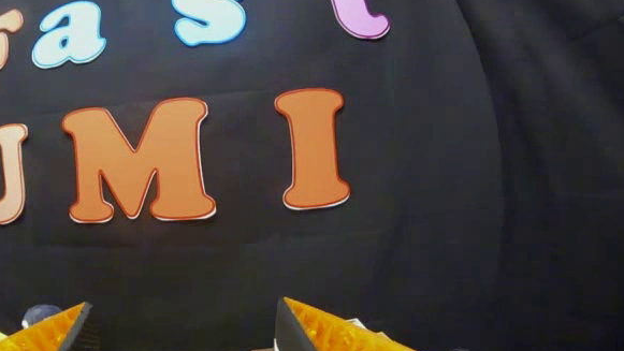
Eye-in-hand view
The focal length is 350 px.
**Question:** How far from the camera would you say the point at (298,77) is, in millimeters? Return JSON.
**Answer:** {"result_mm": 903}

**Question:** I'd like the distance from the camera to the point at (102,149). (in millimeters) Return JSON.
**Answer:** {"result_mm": 790}

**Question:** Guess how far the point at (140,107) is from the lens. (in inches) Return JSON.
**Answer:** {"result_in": 32.1}

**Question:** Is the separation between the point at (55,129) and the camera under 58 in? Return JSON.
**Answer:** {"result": true}

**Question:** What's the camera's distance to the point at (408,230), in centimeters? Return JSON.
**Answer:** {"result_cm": 96.3}

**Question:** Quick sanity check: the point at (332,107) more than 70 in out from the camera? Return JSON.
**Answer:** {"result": false}

